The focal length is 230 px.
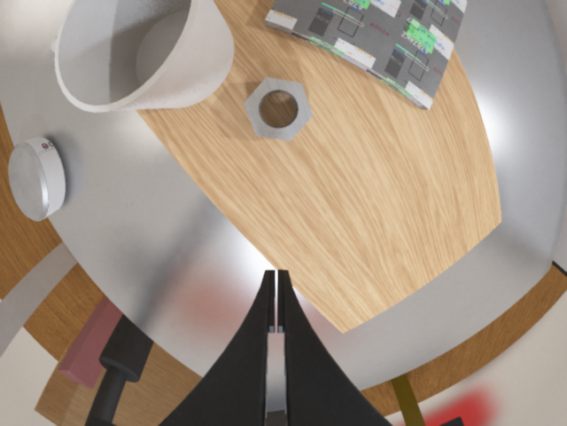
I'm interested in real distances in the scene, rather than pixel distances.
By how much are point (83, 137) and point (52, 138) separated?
5.3 centimetres

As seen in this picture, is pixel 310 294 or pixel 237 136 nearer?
pixel 237 136

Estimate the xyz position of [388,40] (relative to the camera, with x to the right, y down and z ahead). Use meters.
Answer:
(0.075, -0.123, 0.123)

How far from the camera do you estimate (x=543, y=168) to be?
0.572 ft

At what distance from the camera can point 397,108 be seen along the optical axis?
15.4cm

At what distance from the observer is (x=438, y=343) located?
306 mm

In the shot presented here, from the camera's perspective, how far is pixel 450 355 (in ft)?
5.69

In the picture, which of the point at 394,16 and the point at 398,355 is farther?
the point at 398,355

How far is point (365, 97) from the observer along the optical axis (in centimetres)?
15.1

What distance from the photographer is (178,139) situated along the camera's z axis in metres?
0.16

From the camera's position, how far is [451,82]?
0.14 m

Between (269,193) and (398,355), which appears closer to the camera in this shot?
(269,193)

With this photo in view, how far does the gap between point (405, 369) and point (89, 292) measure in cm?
179.7

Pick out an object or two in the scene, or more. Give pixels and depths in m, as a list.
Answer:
- mug [141,52]: 0.124 m
- nut [281,86]: 0.130 m
- can [36,177]: 0.125 m

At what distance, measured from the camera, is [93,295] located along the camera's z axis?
1.16 m

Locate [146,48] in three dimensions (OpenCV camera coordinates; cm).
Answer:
(-10.3, -12.3, 12.3)

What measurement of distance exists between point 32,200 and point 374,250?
34.7 cm

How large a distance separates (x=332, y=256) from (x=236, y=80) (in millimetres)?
166
